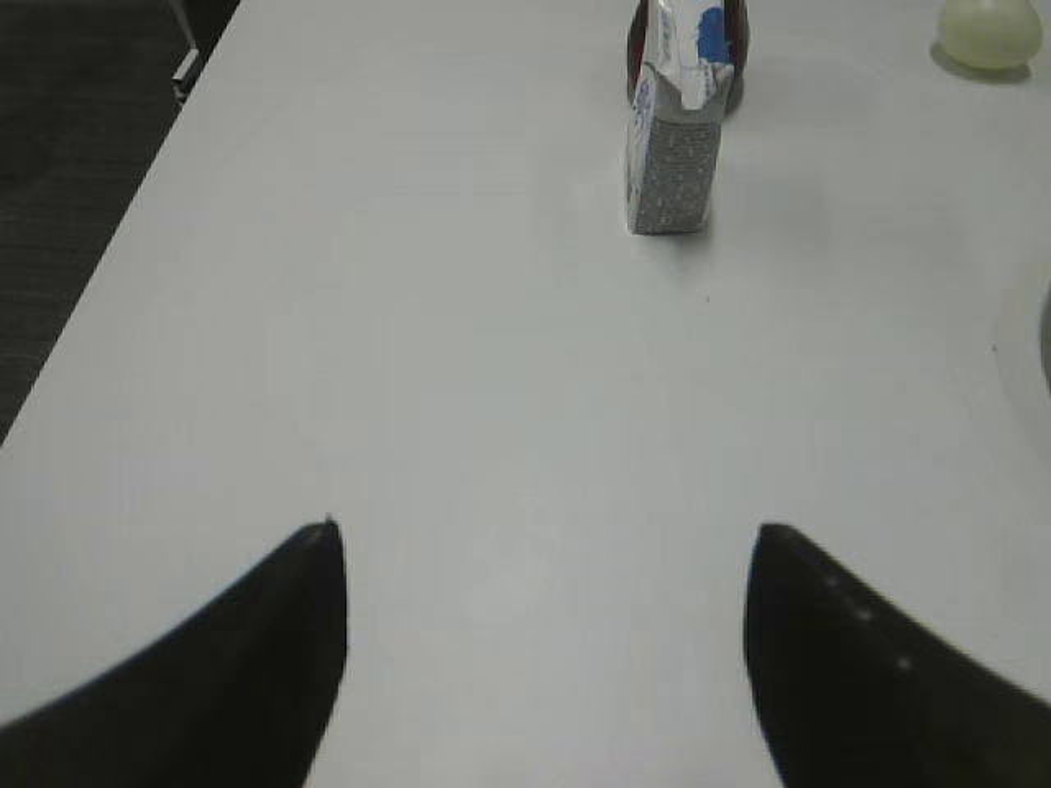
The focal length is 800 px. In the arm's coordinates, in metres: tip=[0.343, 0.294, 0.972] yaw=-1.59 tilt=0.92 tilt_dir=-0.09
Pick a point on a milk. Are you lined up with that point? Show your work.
Milk: pixel (670, 143)
Going straight down, the gripper lands at: (485, 751)
Offset right in the image ~ 0.071 m
Offset up in the image ~ 0.250 m
Image right, in the arm's axes = (cos(yaw), sin(yaw)) = (cos(-1.59), sin(-1.59)) = (-0.019, -1.000)
Image up, in the arm's axes = (-sin(yaw), cos(yaw)) = (1.000, -0.019)
Move = offset right * image right + offset up * image up = 0.071 * (-0.019, -1.000) + 0.250 * (1.000, -0.019) = (0.249, -0.076) m
New position = tip + move = (0.343, 0.294) + (0.249, -0.076) = (0.592, 0.218) m
Distance to move = sqrt(0.249**2 + (-0.076)**2) = 0.260 m
Lined up (within 0.02 m)? 0.260 >= 0.02, so no
